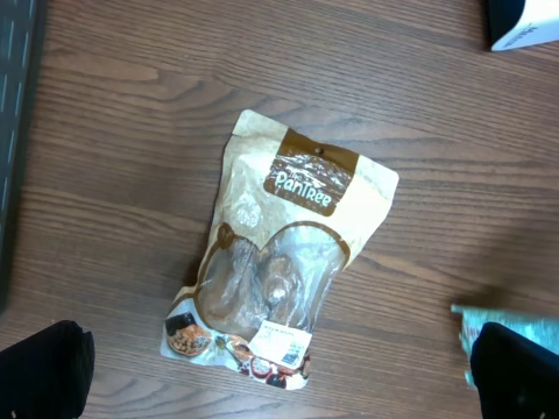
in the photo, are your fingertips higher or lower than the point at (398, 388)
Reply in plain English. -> The fingertips are higher in the photo.
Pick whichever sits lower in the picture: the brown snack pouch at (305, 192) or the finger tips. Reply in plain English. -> In the picture, the finger tips appear lower than the brown snack pouch at (305, 192).
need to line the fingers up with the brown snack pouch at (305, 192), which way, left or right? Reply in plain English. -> Horizontally, the brown snack pouch at (305, 192) is offset from the gripper to the right.
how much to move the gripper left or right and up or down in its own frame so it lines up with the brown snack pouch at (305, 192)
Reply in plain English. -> The sideways and vertical offset from the gripper's axis to the brown snack pouch at (305, 192) is 3.2 cm right and 6.0 cm down.
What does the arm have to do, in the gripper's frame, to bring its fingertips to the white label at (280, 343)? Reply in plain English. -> In the end effector's own frame, reaching the white label at (280, 343) takes a move of 1.0 cm right, 17.6 cm down and 17.3 cm forward.
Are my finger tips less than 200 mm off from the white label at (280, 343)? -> no
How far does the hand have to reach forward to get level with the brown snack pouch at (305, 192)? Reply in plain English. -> Measured along the approach axis, the fingertips are short of the brown snack pouch at (305, 192) by 23.5 cm.
